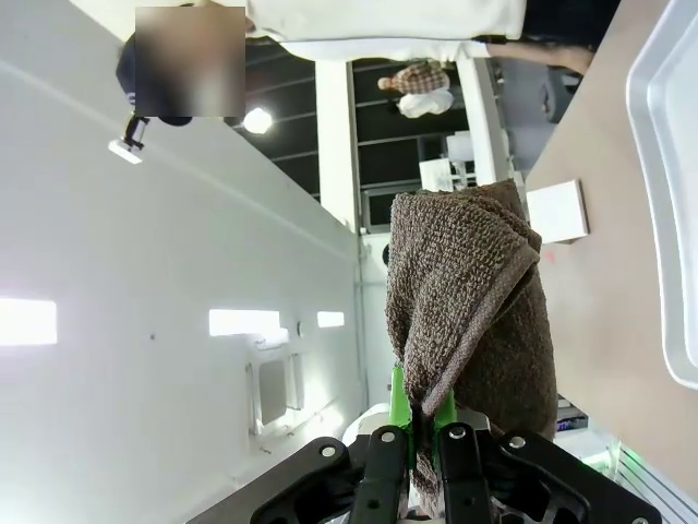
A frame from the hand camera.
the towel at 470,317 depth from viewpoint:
4.5in
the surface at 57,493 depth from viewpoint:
48.0in
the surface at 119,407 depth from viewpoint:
67.4in
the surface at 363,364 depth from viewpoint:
220.1in
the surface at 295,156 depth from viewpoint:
234.7in
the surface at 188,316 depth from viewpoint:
93.0in
